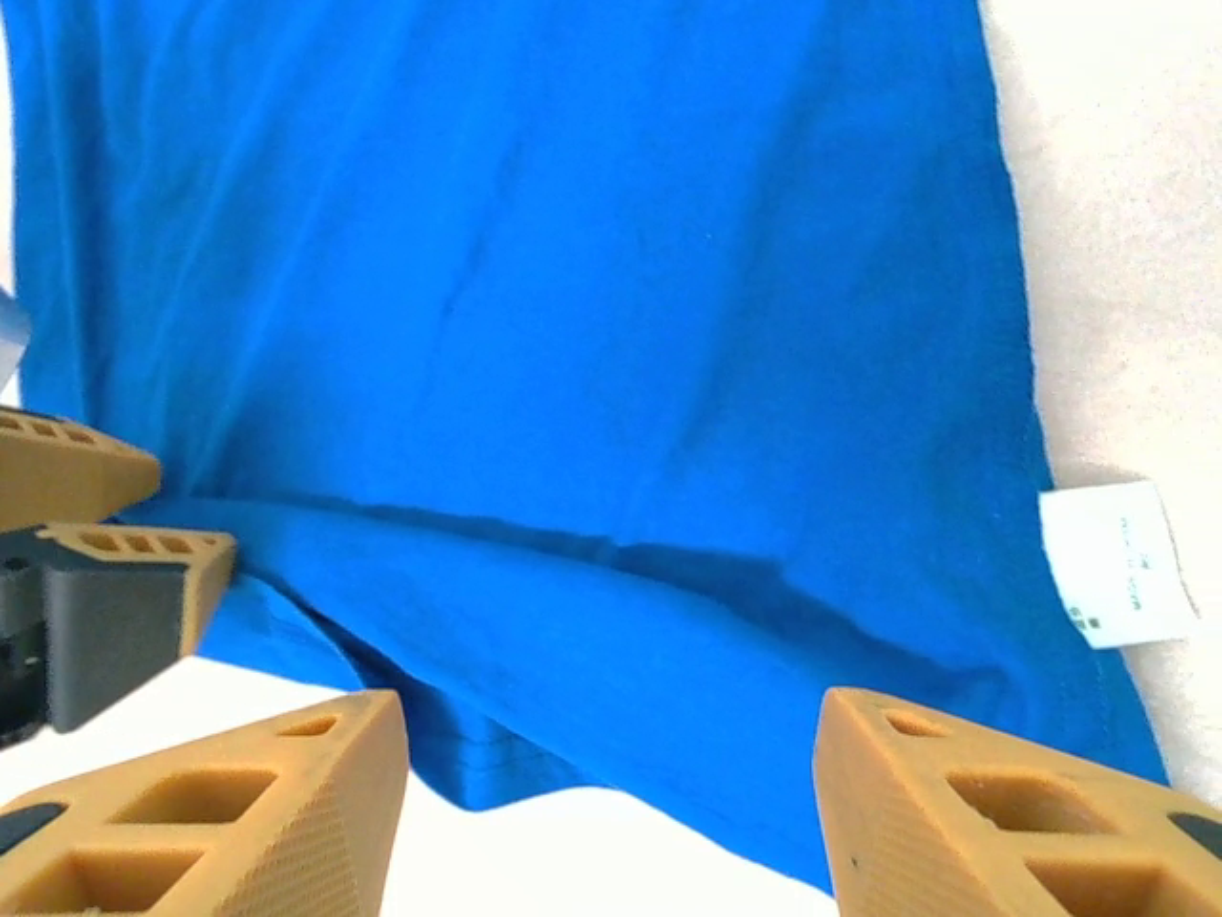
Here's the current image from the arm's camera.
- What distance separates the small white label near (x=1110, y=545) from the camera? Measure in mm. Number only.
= 153
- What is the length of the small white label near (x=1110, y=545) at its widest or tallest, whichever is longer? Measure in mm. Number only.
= 32
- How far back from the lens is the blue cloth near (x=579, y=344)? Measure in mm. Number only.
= 212
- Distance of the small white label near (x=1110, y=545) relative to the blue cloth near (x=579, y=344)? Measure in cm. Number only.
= 13.5
